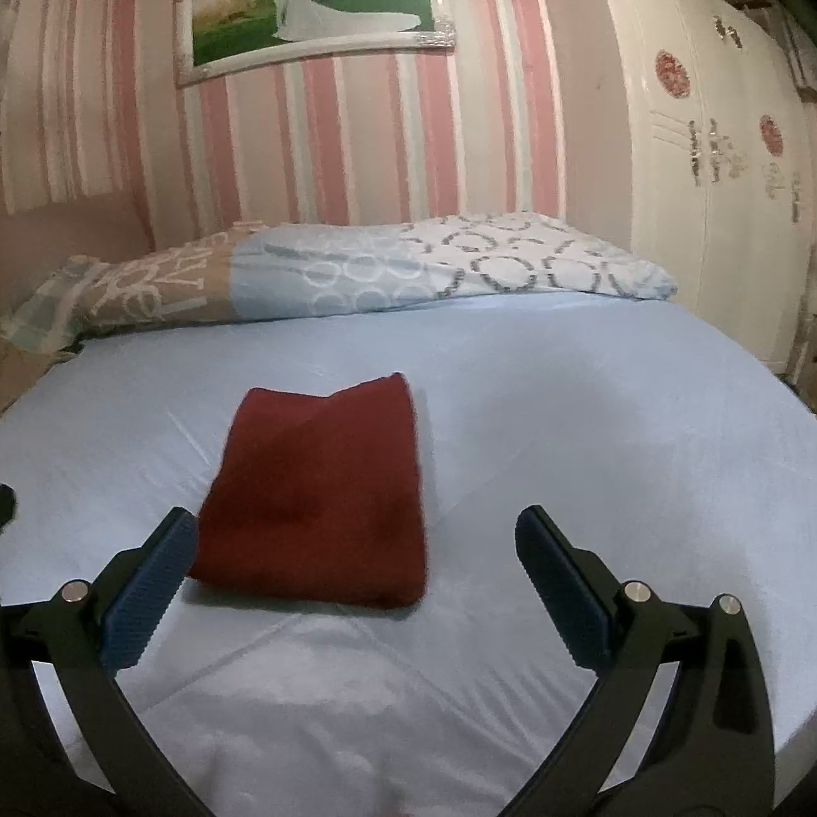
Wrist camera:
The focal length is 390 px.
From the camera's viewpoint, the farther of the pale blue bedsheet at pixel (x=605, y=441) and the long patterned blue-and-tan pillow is the long patterned blue-and-tan pillow.
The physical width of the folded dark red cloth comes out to twenty centimetres.
